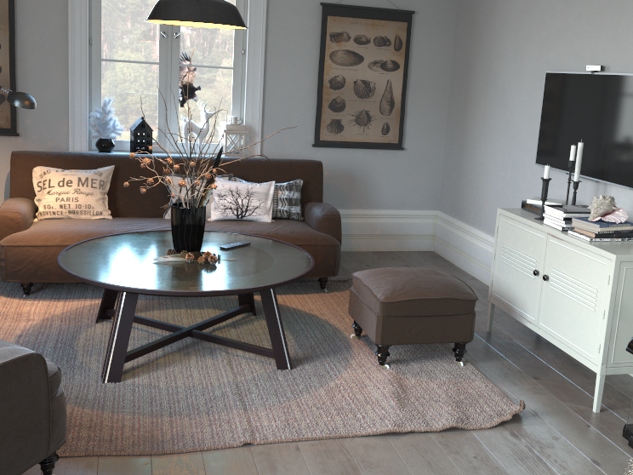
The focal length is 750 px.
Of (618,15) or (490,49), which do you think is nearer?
(618,15)

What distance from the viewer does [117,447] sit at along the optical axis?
2.96 metres

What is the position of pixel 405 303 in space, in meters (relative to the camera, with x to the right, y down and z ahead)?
(0.44, 0.33, 3.75)

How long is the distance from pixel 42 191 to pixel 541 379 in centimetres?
332

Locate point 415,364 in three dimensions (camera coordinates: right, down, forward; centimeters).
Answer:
(52, 66, 393)

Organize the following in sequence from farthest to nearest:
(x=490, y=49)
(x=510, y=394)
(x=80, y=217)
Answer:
(x=490, y=49) > (x=80, y=217) > (x=510, y=394)

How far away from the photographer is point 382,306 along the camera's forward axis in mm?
3747

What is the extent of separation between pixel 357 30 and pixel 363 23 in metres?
0.07

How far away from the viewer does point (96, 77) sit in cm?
569

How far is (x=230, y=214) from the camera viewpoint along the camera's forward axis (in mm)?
5141

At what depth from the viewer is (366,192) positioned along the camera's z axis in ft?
20.8

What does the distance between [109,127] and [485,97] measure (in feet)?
9.28

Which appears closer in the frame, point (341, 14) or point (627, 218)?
point (627, 218)

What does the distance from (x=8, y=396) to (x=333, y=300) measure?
9.15 feet

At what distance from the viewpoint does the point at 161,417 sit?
3.22 m

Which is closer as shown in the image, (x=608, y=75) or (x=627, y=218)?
(x=627, y=218)

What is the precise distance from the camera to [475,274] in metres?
5.77

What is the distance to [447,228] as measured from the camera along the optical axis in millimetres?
6303

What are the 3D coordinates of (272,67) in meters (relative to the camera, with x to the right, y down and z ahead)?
(-0.34, -1.34, 5.94)

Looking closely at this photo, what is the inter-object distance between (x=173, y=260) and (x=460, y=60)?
10.9ft

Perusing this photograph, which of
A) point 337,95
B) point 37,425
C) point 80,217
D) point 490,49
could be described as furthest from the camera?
point 337,95

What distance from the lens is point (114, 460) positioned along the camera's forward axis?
9.46 feet

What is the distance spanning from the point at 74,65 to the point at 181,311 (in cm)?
219
